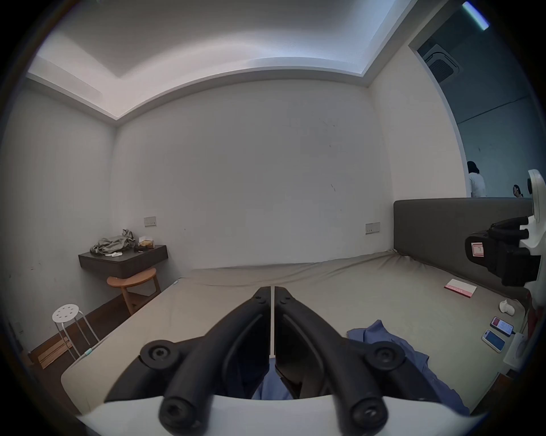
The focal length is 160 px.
The distance from the camera to the point at x=221, y=252 comes out to 4.5 feet.
From the lens, the point at x=413, y=238 is about 3.4 feet away.
The 3D distance between the point at x=295, y=277 and the point at x=198, y=184 comes to 3.7 feet.
As for the point at x=295, y=277 and the point at x=223, y=121, the farther away is the point at x=223, y=121.
From the viewpoint of this photo, the point at x=284, y=86 is 4.2 feet away.
